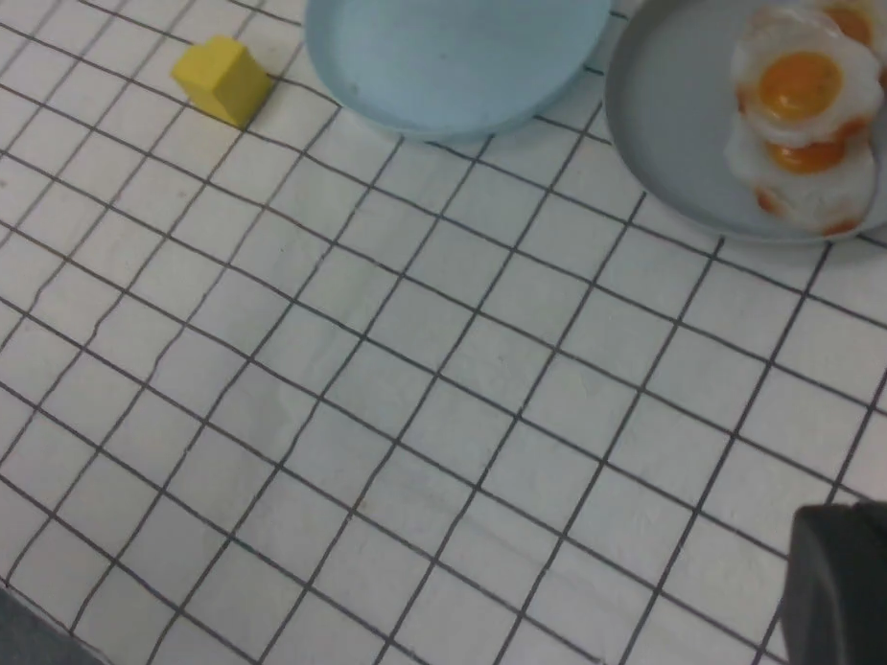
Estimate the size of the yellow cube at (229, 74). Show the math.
Physical size ≈ 4.7 cm
Edges: (197, 107), (250, 54)
Size in pixels = sqrt((250 - 197)^2 + (107 - 54)^2) = 75 px
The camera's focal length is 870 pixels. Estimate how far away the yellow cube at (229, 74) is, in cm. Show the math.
Distance from the camera = focal length * physical size / size in pixels = 870 * 4.7 / 75 = 54.5 cm
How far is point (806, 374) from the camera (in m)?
0.41
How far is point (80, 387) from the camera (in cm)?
48.8
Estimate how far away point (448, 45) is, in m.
0.53
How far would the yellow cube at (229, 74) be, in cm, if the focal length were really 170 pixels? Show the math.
Distance from the camera = focal length * physical size / size in pixels = 170 * 4.7 / 75 = 10.7 cm
